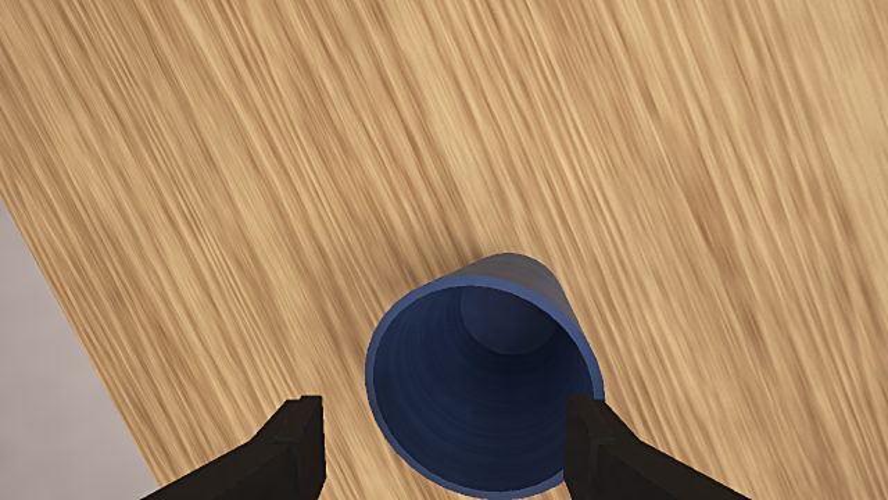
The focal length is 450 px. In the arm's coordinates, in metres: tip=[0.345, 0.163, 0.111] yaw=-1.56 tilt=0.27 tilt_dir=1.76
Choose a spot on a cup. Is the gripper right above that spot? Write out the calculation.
Cup: at (482, 378)
Spot straight below the gripper: (496, 317)
Gap right in the picture ≈ -0.002 m
Gap up in the picture ≈ -0.021 m
Picture right, in the arm's axes = (cos(yaw), sin(yaw)) = (cos(-1.56), sin(-1.56)) = (0.011, -1.000)
Picture up, in the arm's axes = (-sin(yaw), cos(yaw)) = (1.000, 0.011)
Move = gap right × picture right + gap up × picture up = -0.002 × (0.011, -1.000) + (-0.021) × (1.000, 0.011) = (-0.021, 0.002) m
New position = tip + move = (0.345, 0.163) + (-0.021, 0.002) = (0.324, 0.165) m
Length of the move = √((-0.021)² + 0.002²) = 0.021 m
Lined up (within 0.02 m)? 0.021 ≥ 0.02, so no
